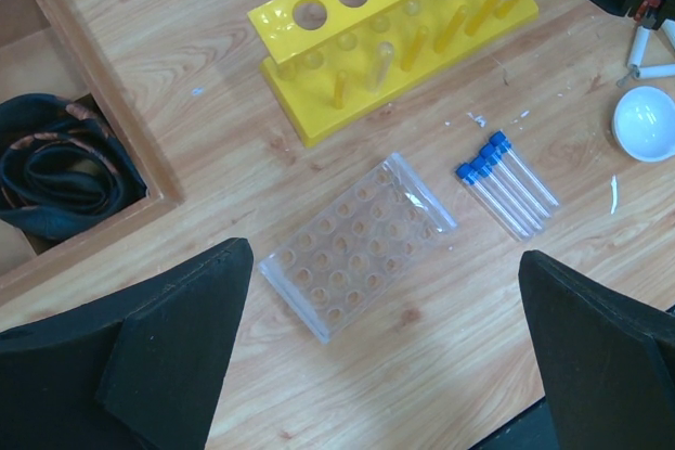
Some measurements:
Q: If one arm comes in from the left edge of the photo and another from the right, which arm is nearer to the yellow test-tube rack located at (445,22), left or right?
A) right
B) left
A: A) right
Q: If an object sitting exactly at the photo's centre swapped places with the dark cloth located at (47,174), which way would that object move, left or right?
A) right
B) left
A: B) left
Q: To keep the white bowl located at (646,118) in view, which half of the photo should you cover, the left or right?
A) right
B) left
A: B) left
